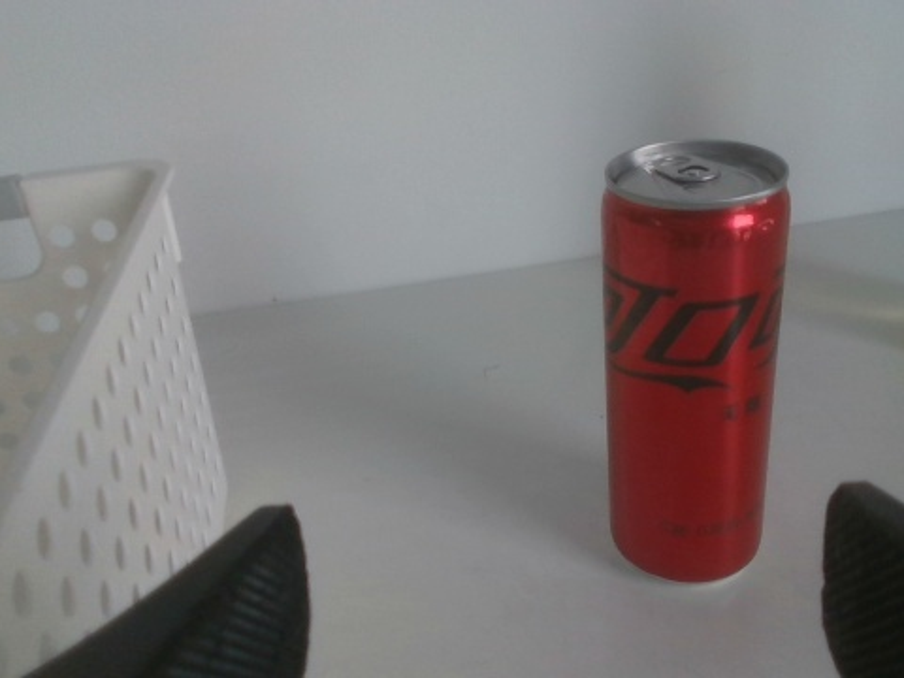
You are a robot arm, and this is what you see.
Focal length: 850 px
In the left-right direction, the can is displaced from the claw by 0.041 m to the right.
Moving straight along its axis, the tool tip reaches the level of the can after 0.134 m.
